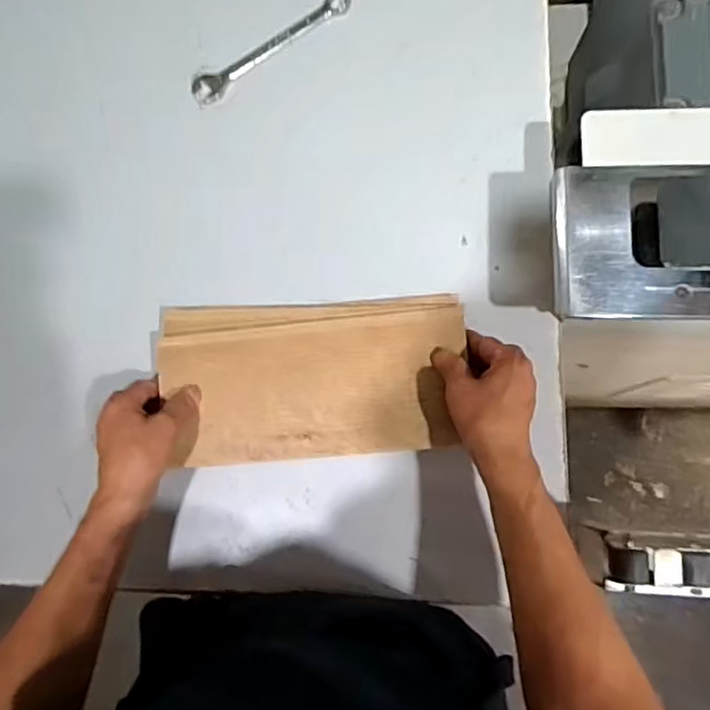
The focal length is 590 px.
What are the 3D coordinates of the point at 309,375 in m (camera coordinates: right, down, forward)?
(-0.046, 0.021, 0.570)

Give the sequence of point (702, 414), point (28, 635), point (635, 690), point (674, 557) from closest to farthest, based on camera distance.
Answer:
point (635, 690)
point (28, 635)
point (674, 557)
point (702, 414)

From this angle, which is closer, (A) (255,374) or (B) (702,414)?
(A) (255,374)

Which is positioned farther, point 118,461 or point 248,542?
point 248,542

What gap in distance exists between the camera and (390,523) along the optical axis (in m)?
0.576

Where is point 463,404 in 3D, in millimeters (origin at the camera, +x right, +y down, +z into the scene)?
(88, 42, 500)

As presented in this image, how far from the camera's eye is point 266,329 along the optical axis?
0.585 m

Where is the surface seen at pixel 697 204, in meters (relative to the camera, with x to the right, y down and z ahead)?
(0.272, -0.119, 0.505)

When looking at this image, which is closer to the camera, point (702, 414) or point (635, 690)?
point (635, 690)

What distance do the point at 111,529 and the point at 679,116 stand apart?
61.3 cm

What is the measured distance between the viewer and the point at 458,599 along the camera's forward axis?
1.839ft

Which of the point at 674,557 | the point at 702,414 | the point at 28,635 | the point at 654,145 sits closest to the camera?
the point at 28,635

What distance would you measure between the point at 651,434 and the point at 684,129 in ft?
3.439

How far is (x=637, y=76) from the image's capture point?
63.1 cm

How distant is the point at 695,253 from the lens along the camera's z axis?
19.49 inches

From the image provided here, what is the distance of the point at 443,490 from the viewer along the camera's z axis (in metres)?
0.578

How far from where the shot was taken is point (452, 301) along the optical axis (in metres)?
0.591

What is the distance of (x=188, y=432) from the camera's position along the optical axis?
1.786 ft

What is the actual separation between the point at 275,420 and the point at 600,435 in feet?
3.699

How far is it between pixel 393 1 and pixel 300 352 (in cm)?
40.5

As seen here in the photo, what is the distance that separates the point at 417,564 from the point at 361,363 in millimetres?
200

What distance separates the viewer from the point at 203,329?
1.913 ft

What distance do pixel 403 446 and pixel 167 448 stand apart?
0.707 feet
